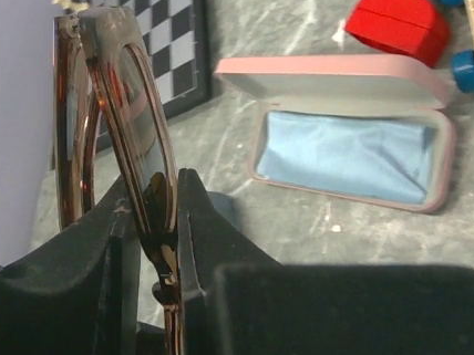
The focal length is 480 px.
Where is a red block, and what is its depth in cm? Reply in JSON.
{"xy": [395, 22], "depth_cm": 33.7}
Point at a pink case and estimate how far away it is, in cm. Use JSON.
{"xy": [385, 86], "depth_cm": 30.5}
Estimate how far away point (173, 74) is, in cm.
53.5
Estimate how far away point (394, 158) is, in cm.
33.8
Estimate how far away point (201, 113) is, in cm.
51.6
